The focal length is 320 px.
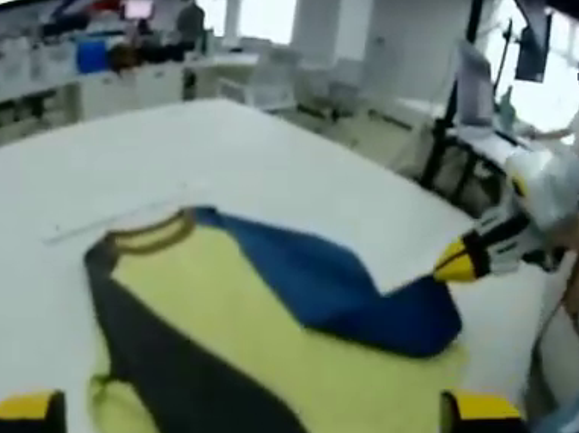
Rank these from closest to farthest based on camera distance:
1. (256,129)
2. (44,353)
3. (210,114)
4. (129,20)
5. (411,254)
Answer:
(44,353) < (411,254) < (256,129) < (210,114) < (129,20)

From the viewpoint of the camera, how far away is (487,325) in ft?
1.252

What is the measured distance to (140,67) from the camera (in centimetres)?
200.1

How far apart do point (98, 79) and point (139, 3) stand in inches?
128.90

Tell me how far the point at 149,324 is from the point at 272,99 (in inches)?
91.80

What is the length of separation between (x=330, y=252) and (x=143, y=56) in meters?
2.393

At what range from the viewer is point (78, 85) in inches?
68.56

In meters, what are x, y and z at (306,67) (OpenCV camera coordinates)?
(0.222, -1.667, 3.344)

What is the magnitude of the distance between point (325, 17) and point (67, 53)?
3.280 meters

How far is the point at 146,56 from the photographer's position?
210.4 centimetres

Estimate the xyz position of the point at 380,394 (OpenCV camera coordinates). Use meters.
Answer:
(0.094, 0.169, 0.273)

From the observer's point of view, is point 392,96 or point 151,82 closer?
point 151,82

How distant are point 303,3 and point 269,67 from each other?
2.595 metres

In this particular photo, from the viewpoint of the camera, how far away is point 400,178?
0.762 meters

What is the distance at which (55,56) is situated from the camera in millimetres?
1605

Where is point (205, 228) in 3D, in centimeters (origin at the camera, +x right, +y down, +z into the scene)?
(-11.9, 1.6, 45.1)

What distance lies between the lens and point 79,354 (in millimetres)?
247

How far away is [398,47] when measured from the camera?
4.244 m

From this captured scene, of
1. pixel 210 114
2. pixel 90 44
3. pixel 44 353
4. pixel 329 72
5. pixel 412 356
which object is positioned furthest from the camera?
pixel 329 72

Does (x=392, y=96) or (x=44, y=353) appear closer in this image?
(x=44, y=353)

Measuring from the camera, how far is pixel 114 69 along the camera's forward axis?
193.3cm

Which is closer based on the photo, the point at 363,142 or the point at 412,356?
the point at 412,356

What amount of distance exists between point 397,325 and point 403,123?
4.977 m
